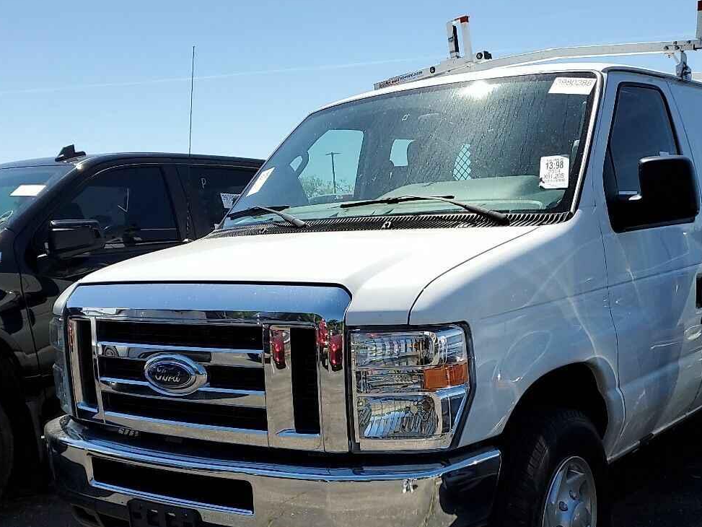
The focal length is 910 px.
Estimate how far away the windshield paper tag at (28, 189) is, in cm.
541.4
